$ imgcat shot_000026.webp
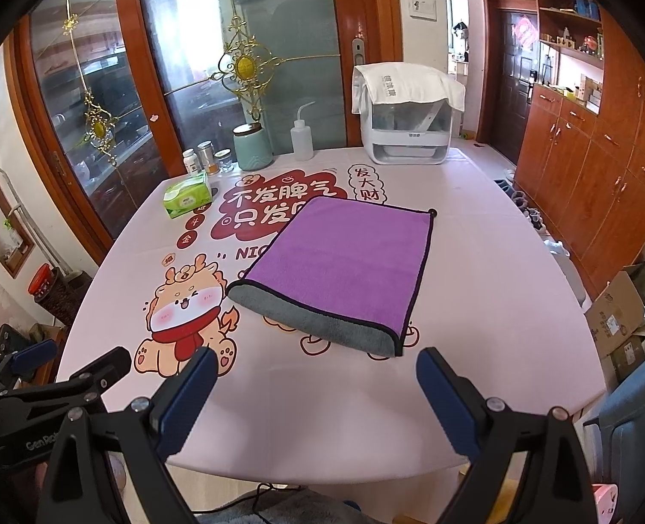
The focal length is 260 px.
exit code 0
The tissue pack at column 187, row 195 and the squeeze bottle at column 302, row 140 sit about 37.4 centimetres from each other.
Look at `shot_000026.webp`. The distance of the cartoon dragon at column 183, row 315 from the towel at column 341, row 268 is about 29.9 centimetres.
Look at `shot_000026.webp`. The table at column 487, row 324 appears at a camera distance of 35.3 centimetres.
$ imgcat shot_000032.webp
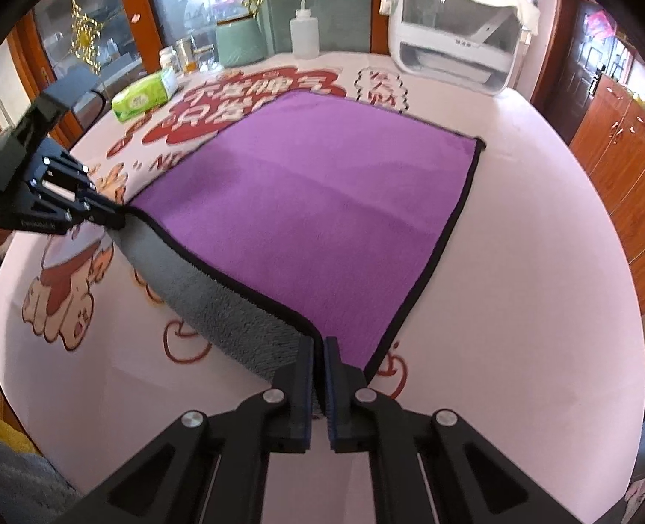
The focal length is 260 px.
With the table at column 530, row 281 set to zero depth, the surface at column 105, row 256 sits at 2.9 centimetres.
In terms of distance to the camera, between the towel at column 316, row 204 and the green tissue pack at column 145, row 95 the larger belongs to the green tissue pack.
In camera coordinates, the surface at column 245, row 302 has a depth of 14.9 centimetres.
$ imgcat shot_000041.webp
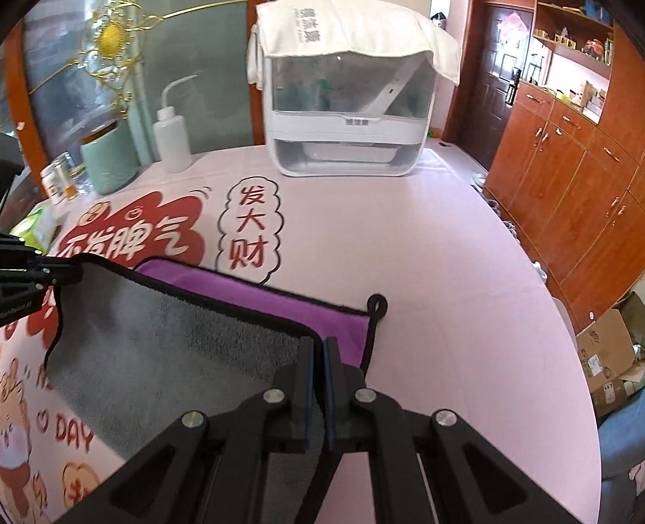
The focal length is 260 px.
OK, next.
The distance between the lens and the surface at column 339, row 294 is 26.3 centimetres.
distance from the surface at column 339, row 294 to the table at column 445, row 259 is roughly 14.8 centimetres
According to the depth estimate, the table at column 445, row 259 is 30.4 centimetres from the camera.
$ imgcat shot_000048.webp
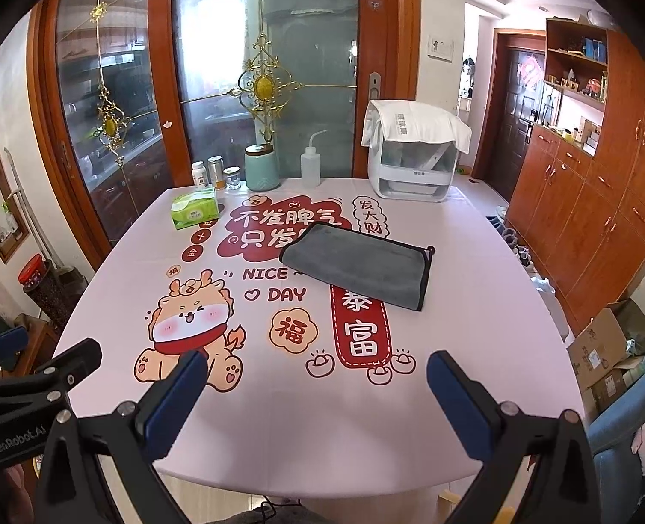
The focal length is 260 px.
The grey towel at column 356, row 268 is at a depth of 53.2 centimetres.
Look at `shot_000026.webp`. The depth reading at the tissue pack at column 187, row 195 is 62.3 centimetres.
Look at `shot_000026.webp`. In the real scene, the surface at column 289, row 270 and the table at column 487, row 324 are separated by 35.3 centimetres, point to point.
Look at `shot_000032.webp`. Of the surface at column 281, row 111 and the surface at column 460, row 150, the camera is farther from the surface at column 281, row 111.
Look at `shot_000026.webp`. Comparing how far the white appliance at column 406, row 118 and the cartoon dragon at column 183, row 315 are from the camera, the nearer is the cartoon dragon.
